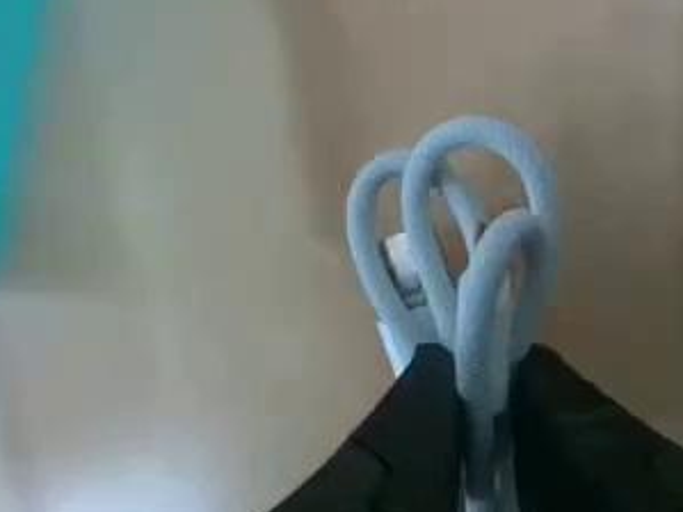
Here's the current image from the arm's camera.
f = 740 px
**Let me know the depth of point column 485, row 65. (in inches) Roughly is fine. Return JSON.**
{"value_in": 5}

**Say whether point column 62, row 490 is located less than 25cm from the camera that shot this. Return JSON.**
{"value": true}

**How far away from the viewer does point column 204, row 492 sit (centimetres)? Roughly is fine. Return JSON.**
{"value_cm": 17}

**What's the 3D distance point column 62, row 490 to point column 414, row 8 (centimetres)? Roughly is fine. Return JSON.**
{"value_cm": 14}

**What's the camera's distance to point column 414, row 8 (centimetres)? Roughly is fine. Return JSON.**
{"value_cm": 13}

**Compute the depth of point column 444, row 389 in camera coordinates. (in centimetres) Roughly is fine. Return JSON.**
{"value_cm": 9}

